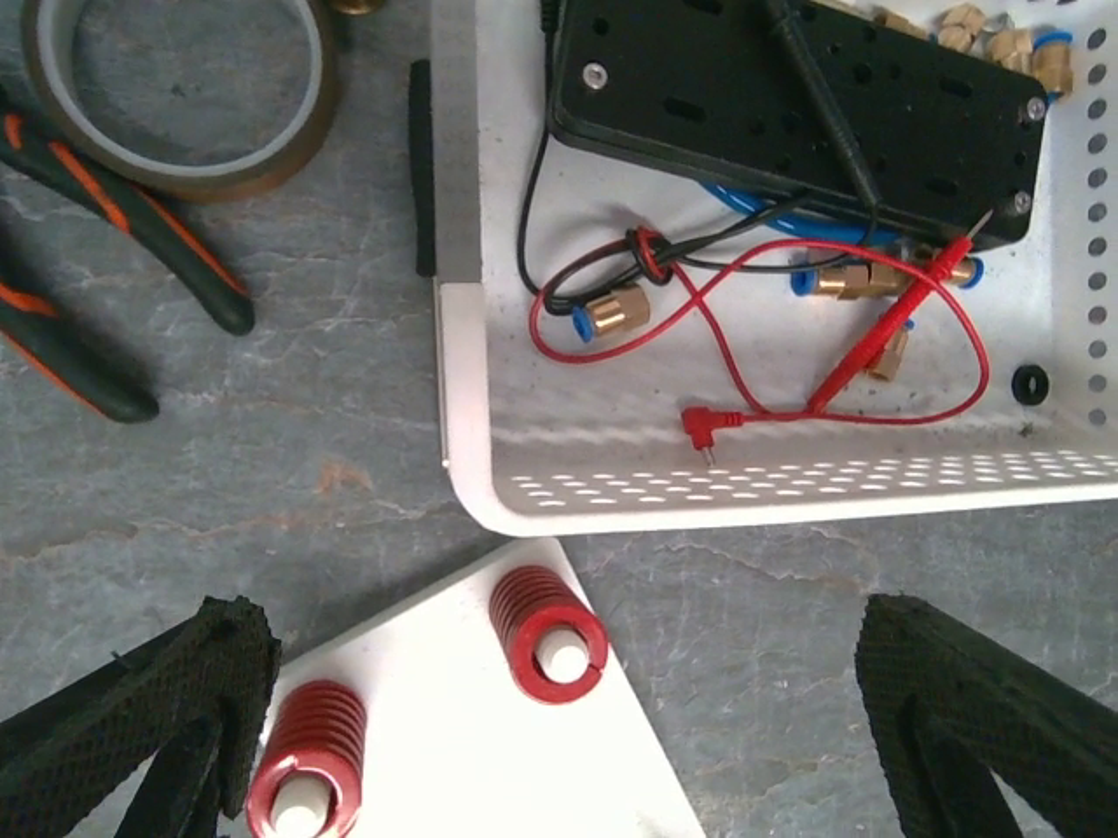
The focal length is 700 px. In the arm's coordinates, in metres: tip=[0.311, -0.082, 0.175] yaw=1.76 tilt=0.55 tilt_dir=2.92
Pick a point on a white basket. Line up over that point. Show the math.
White basket: at (556, 449)
Where the gripper would land: (481, 557)
Gap right in the image: about 0.028 m
Gap up in the image: about 0.038 m
Image right, in the arm's axes = (cos(yaw), sin(yaw)) = (cos(1.76), sin(1.76)) = (-0.188, 0.982)
Image up, in the arm's axes = (-sin(yaw), cos(yaw)) = (-0.982, -0.188)
Move = gap right * image right + gap up * image up = 0.028 * (-0.188, 0.982) + 0.038 * (-0.982, -0.188) = (-0.043, 0.020) m
Target = tip + move = (0.311, -0.082) + (-0.043, 0.020) = (0.268, -0.062) m
Length of the move = sqrt((-0.043)^2 + 0.020^2) = 0.047 m
Lined up before the move (within 0.02 m)? 0.047 >= 0.02, so no
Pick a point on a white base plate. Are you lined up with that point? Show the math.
White base plate: at (467, 758)
Where the gripper would land: (481, 557)
Gap right in the image: about -0.005 m
Gap up in the image: about -0.071 m
Image right, in the arm's axes = (cos(yaw), sin(yaw)) = (cos(1.76), sin(1.76)) = (-0.188, 0.982)
Image up, in the arm's axes = (-sin(yaw), cos(yaw)) = (-0.982, -0.188)
Move = gap right * image right + gap up * image up = -0.005 * (-0.188, 0.982) + (-0.071) * (-0.982, -0.188) = (0.071, 0.008) m
Target = tip + move = (0.311, -0.082) + (0.071, 0.008) = (0.382, -0.074) m
Length of the move = sqrt(0.071^2 + 0.008^2) = 0.071 m
Lined up (within 0.02 m)? 0.071 >= 0.02, so no
